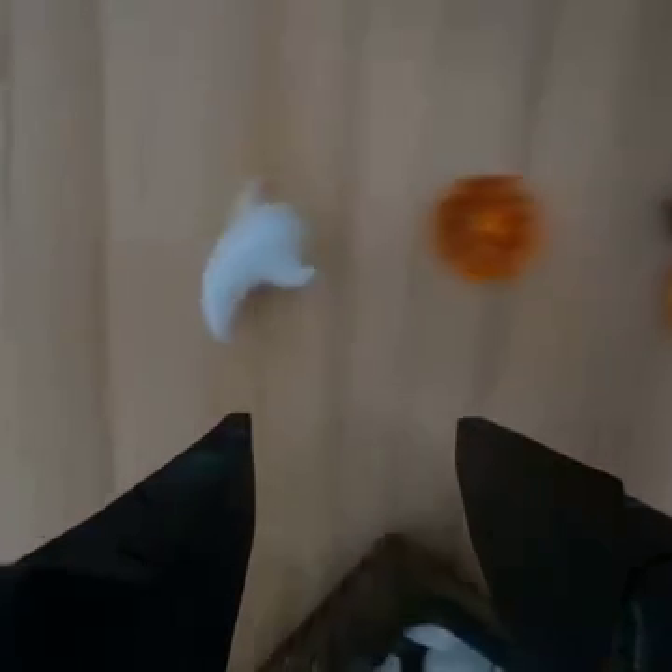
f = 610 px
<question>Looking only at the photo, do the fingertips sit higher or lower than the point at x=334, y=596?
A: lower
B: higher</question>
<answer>B</answer>
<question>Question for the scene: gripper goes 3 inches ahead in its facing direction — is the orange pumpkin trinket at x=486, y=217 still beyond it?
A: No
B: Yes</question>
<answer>A</answer>
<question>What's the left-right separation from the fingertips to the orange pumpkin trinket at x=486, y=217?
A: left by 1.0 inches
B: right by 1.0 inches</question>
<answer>B</answer>
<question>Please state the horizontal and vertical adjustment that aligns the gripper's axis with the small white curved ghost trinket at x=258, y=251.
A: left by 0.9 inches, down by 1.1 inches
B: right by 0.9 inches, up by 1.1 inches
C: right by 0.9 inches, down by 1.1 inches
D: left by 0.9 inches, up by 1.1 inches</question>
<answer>D</answer>
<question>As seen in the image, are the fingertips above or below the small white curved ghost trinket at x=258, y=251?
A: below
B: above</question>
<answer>A</answer>
